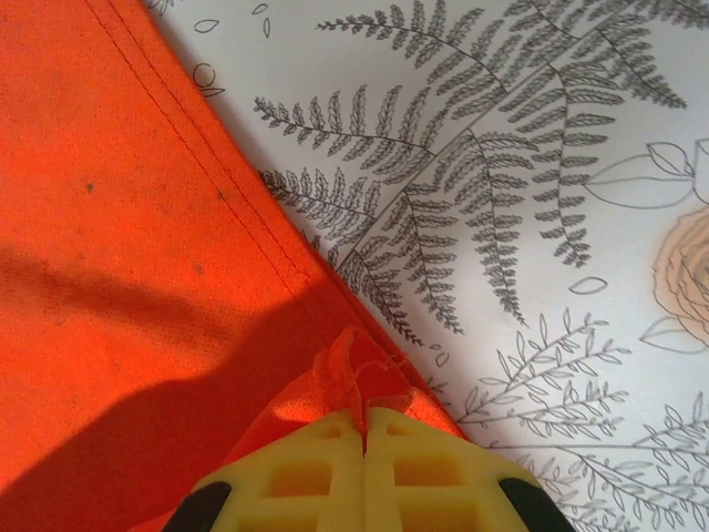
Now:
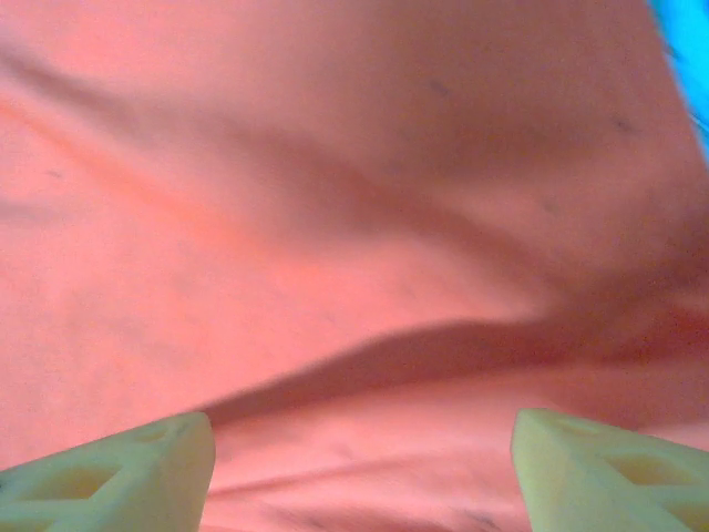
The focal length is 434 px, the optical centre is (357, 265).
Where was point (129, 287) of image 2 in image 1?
out of view
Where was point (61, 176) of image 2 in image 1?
out of view
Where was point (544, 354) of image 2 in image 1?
out of view
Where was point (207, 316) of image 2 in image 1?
out of view
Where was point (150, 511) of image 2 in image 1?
on the gripper
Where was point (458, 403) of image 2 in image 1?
out of view
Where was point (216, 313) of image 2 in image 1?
out of view
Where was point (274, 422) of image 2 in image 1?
out of view
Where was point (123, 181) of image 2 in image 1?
out of view
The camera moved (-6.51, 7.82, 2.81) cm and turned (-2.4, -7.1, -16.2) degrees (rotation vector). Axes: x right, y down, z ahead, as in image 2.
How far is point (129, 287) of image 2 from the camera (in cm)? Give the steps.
Match in image 1: out of view, so can't triangulate
Estimated depth ≈ 19.5 cm
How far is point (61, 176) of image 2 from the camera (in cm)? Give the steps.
Match in image 1: out of view, so can't triangulate
Estimated depth ≈ 20.2 cm
